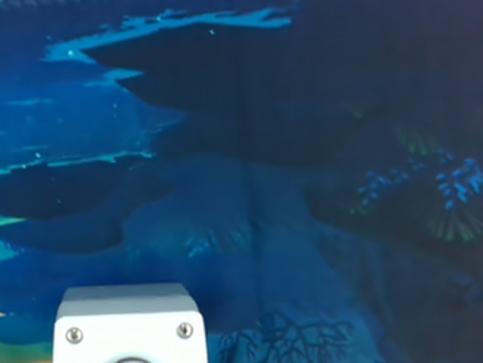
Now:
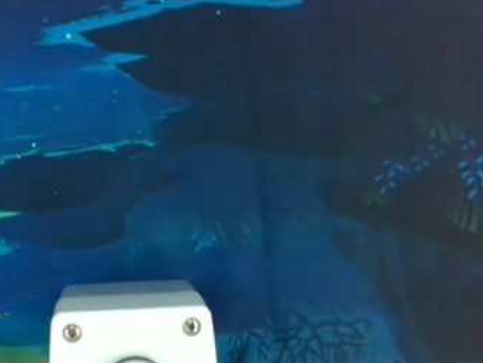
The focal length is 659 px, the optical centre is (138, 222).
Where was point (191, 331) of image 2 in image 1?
[184, 334]
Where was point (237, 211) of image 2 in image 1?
[229, 219]
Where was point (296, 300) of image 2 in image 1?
[283, 303]
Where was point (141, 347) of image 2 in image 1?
[138, 349]
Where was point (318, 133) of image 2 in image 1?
[305, 147]
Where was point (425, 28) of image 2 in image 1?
[408, 48]
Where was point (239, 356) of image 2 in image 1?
[229, 355]
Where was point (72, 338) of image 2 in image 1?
[74, 340]
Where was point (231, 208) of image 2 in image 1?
[223, 216]
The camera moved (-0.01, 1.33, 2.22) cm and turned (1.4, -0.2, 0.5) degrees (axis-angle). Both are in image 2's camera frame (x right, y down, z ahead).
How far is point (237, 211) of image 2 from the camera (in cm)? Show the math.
Match in image 1: (229, 219)
Lens distortion: small
Without the rotation = (229, 219) rotated by (-1.4, 0.2, -0.5) degrees = (231, 234)
Disparity in y = 234 − 211 = 23 px
Pixels from centre = 234 − 222 = 12 px
Depth = (focal length × move down − pixels from centre × move ahead) ÷ disparity = (659 × 1.33 − 12 × 2.22) ÷ 23 = (876.47 − 26.64) ÷ 23 = 849.83 ÷ 23 = 36.9 cm
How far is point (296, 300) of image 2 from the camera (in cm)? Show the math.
Match in image 1: (283, 303)
Lens distortion: small
Without the rotation = (283, 303) rotated by (-1.4, 0.2, -0.5) degrees = (287, 318)
Disparity in y = 318 − 300 = 18 px
Pixels from centre = 318 − 222 = 96 px
Depth = (focal length × move down − pixels from centre × move ahead) ÷ disparity = (659 × 1.33 − 96 × 2.22) ÷ 18 = (876.47 − 213.12) ÷ 18 = 663.35 ÷ 18 = 36.9 cm
